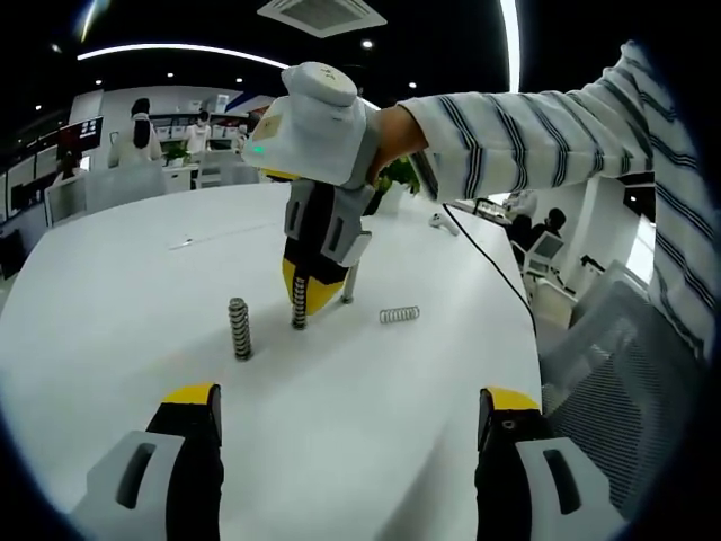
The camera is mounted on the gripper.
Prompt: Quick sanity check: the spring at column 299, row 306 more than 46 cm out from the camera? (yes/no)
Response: No

